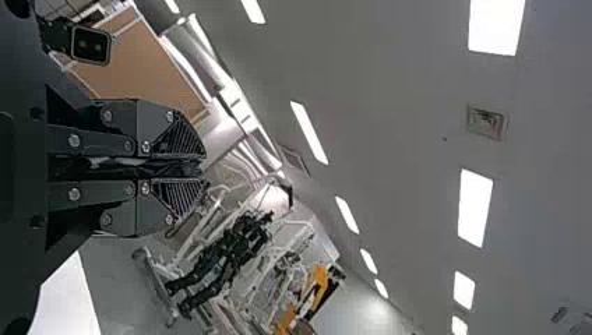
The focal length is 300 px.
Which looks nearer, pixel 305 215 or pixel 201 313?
pixel 201 313

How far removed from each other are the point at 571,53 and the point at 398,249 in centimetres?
436.7

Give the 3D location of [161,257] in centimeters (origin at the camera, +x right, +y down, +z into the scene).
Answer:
(-169.8, 111.5, 367.3)

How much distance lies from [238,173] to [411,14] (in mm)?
4683

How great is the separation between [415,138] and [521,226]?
1226 millimetres

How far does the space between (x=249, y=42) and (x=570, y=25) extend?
337.0cm

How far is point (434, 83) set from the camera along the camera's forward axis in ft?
7.508

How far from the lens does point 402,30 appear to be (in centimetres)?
216.4

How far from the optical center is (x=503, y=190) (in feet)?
8.424

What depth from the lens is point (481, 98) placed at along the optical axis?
6.859 feet

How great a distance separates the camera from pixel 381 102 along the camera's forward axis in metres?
2.916

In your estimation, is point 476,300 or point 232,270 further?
point 476,300

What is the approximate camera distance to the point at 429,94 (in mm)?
2409

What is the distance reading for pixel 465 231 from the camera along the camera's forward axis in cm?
332.5

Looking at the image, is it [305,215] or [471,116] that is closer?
[471,116]

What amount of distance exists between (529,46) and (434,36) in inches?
22.12

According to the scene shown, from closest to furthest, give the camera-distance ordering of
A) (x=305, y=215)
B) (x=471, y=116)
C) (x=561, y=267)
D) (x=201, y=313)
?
1. (x=471, y=116)
2. (x=561, y=267)
3. (x=201, y=313)
4. (x=305, y=215)

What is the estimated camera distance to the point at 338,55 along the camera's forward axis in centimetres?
288.7

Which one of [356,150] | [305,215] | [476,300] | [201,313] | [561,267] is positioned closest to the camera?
[561,267]

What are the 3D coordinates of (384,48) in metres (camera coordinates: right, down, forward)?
(0.668, -0.941, 2.407)

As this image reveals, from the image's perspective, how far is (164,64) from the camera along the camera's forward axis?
11.580 feet

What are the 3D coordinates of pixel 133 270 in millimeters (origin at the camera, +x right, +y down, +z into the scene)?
(-1687, 1050, 3033)

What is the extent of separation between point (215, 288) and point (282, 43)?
9.143ft
